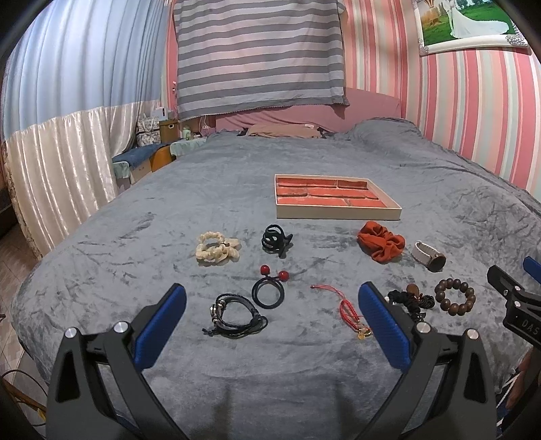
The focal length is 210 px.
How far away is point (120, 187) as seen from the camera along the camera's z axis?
1479 mm

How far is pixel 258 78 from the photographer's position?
5.600 ft

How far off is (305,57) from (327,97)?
0.476 meters

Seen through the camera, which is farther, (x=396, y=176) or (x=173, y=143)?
(x=173, y=143)

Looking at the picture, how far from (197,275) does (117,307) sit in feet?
0.497

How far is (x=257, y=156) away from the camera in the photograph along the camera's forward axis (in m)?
1.048

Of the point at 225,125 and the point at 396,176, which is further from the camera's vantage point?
the point at 225,125

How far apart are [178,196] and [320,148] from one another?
39.03 inches

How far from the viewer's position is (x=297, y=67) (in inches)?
64.08

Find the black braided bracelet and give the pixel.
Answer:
(235, 316)

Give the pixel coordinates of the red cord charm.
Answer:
[348,309]

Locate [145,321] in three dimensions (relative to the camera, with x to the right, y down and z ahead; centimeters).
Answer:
(-5.4, 4.3, 7.1)

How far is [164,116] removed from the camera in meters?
1.916

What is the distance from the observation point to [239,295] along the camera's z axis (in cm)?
28.3

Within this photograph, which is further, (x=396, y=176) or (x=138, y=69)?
(x=138, y=69)

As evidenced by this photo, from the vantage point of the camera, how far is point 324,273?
32.9 centimetres

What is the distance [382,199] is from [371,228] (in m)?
0.260

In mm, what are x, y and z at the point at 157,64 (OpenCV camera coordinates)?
(-1359, -1872, 1667)

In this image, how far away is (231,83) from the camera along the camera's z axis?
1.741 m
